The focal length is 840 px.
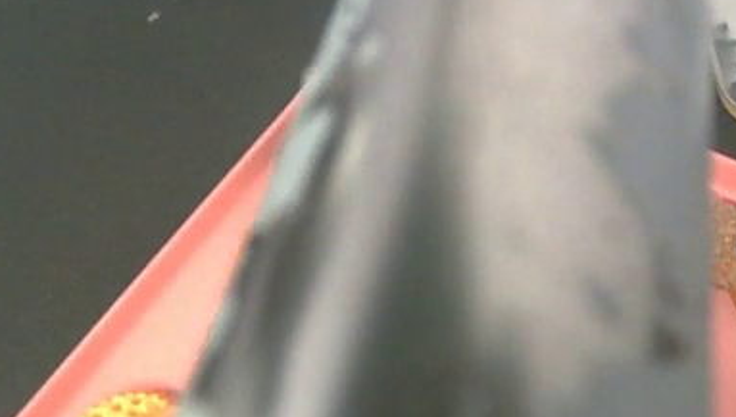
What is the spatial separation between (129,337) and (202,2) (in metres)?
0.177

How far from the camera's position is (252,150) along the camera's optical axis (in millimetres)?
349

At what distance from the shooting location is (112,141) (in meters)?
0.379

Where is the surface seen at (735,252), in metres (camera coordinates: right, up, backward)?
(0.126, -0.015, -0.281)

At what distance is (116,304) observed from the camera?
1.063 ft

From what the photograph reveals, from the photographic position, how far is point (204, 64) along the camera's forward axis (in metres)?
0.392

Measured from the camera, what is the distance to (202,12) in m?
0.412

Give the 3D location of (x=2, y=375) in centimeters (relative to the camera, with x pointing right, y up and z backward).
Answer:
(-13.8, -6.3, -32.9)

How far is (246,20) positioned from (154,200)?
0.340ft

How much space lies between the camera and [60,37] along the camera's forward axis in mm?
422

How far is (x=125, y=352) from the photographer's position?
321 millimetres

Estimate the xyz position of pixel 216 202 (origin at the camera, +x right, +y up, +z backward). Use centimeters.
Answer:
(-6.0, 0.3, -34.0)

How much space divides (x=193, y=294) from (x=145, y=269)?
0.090ft

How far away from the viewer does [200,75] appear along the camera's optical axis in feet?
1.275

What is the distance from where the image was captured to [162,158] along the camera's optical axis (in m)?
0.367

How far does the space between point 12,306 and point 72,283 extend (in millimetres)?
25

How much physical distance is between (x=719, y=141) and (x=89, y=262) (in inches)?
10.08
